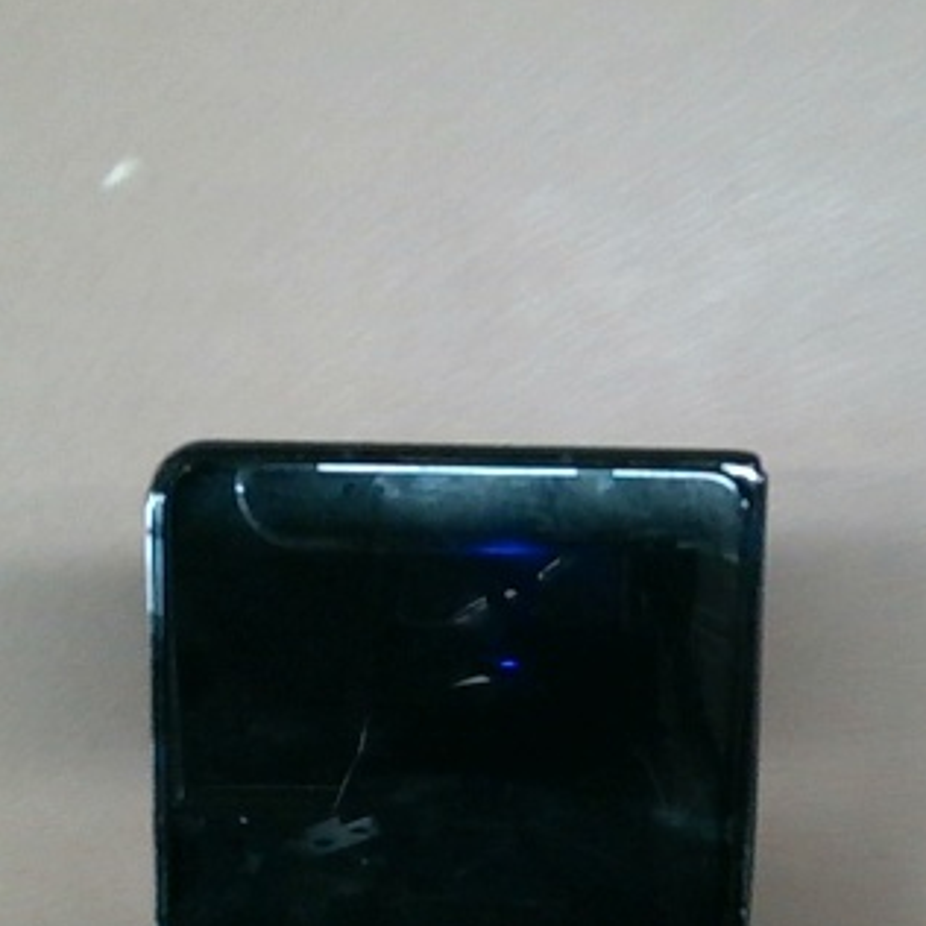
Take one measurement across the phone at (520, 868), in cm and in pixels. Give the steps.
True size ≈ 6.9 cm
Edge pixels: (159, 868), (748, 868)
Size in pixels = 748 − 159 = 589 px
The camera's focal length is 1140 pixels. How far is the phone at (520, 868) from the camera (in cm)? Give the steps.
Distance from the camera = focal length × true size ÷ size in pixels = 1140 × 6.9 ÷ 589 = 13.4 cm
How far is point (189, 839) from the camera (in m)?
0.132
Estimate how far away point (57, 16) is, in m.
0.151
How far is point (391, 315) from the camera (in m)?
0.155
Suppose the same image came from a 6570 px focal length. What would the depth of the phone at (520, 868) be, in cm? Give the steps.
Distance from the camera = focal length × true size ÷ size in pixels = 6570 × 6.9 ÷ 589 = 77.0 cm
